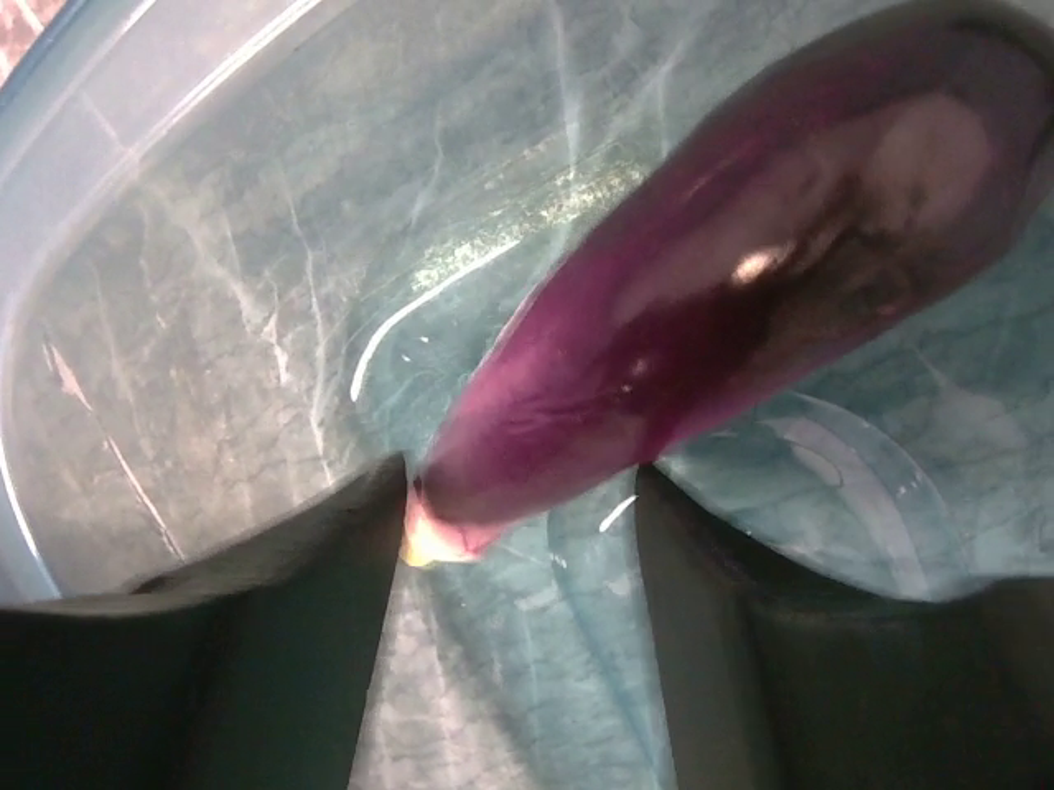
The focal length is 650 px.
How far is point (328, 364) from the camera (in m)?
0.184
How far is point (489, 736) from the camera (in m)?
0.219
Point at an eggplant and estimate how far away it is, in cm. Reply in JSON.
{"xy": [876, 168], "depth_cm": 8.8}
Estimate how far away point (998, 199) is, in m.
0.089
